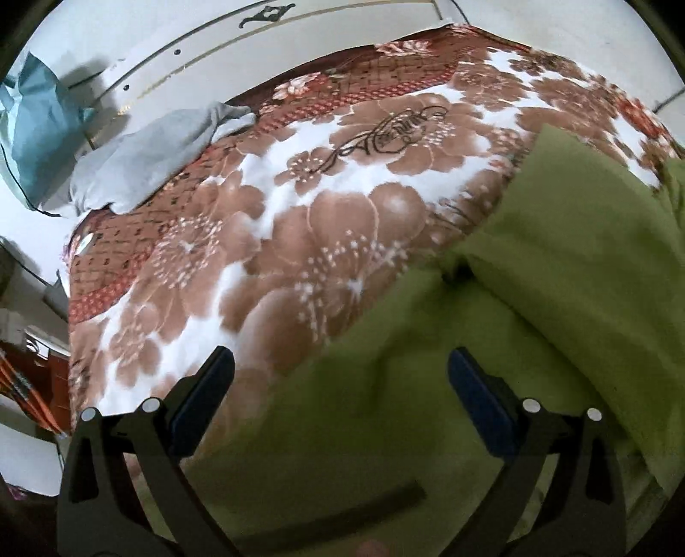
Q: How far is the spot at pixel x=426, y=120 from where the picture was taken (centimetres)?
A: It's roughly 30.7 cm from the lens.
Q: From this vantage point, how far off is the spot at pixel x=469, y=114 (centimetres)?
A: Somewhere near 29.8 cm.
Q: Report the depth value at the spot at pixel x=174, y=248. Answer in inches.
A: It's about 10.3 in away.
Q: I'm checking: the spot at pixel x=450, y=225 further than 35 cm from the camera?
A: no
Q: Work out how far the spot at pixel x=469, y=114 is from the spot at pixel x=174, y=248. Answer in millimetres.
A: About 432 mm, straight-line.
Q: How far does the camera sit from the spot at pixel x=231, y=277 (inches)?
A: Roughly 8.7 in from the viewpoint.
